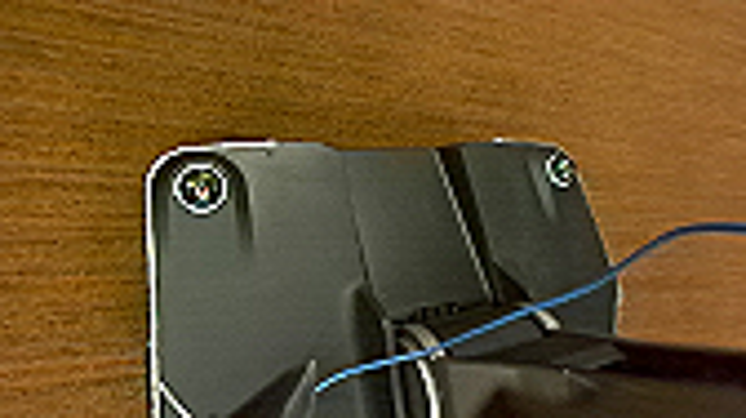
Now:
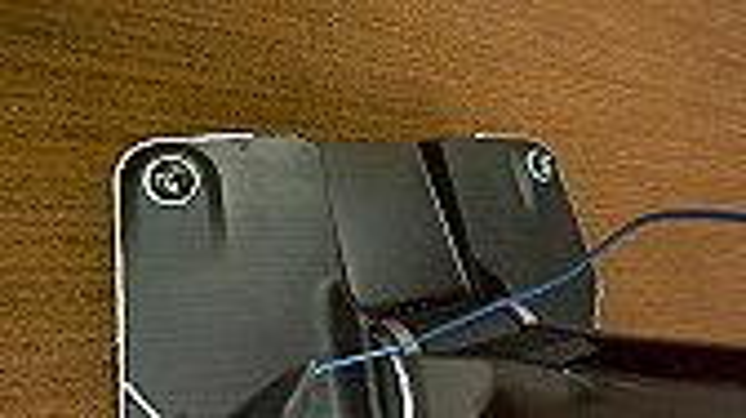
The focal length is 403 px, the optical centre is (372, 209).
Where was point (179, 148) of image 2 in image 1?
[209, 157]
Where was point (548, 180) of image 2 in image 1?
[566, 184]
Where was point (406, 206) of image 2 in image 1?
[426, 211]
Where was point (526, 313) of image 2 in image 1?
[549, 318]
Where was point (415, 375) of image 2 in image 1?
[441, 379]
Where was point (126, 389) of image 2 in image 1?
[161, 389]
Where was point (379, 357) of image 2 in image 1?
[405, 362]
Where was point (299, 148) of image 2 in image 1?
[322, 155]
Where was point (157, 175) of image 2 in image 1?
[188, 184]
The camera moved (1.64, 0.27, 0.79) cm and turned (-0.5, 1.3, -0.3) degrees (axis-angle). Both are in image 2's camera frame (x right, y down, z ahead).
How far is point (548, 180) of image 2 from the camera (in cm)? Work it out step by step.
Match in image 1: (566, 184)
Lens distortion: small
Corrected for the turn = (566, 184) rotated by (0.5, -1.3, 0.3) degrees = (555, 182)
Disparity in x = 555 - 548 = 7 px, too small to triangulate
Depth by eye ≈ 66.3 cm
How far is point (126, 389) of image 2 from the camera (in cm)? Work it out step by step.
Match in image 1: (161, 389)
Lens distortion: small
Corrected for the turn = (161, 389) rotated by (0.5, -1.3, 0.3) degrees = (149, 386)
Disparity in x = 149 - 126 = 23 px
Pixels from centre = 149 - 372 = -223 px
Depth = (focal length · move right - pixels from centre · move ahead) / disparity = (403 · 1.64 - (-223) · 0.79) / 23 = (660.92 - (-176.17)) / 23 = 837.09 / 23 = 36.4 cm
